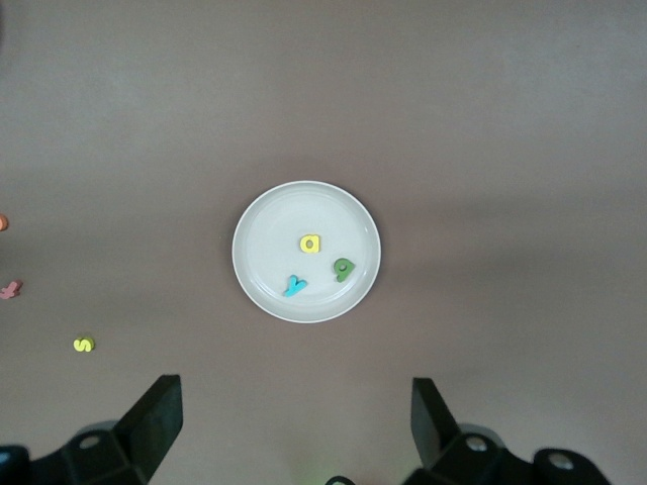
> How far from the tips of my gripper is the plate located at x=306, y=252?
37.9cm
